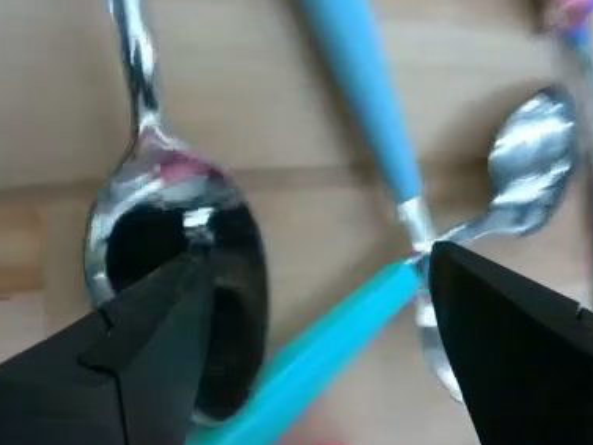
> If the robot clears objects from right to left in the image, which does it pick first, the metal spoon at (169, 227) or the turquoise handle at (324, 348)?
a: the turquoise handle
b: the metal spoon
a
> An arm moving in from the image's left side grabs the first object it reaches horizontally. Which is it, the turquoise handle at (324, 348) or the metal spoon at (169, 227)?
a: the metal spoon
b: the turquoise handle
a
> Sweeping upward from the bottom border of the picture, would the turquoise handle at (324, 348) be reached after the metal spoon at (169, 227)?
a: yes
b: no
b
